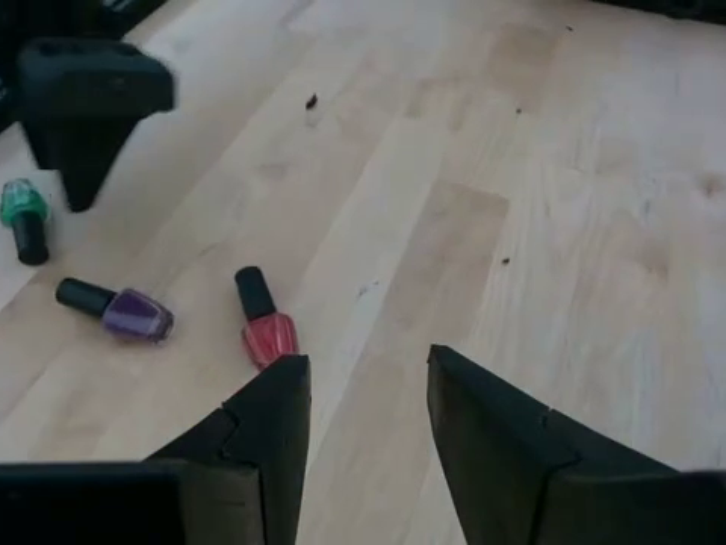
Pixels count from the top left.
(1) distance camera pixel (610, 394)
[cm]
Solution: about 24 cm
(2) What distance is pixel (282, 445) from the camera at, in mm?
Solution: about 68 mm
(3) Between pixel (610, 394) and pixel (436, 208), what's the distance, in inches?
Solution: about 5 in
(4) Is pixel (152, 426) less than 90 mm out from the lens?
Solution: no
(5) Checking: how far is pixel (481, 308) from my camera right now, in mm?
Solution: about 265 mm
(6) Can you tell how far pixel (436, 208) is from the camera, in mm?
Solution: about 306 mm
